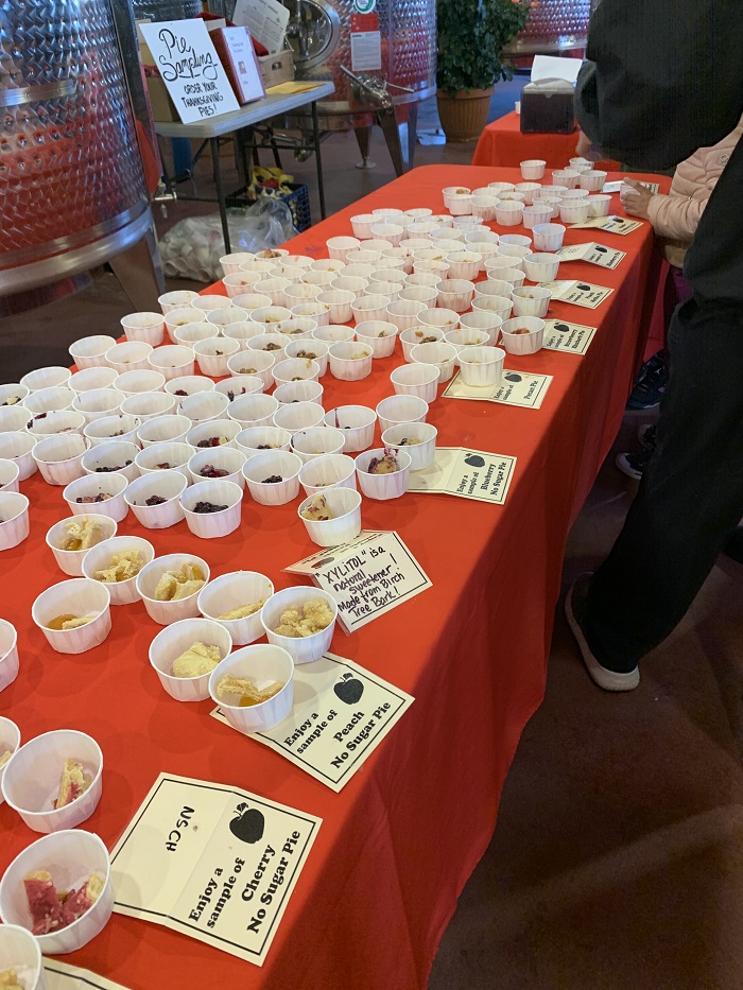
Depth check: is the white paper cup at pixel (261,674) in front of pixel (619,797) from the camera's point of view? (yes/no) Yes.
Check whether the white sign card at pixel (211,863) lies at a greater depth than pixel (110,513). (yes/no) No.
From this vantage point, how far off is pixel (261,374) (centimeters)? 84.8 cm.
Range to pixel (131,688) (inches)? 26.0 in.
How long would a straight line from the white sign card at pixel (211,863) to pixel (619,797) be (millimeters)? 479 mm.
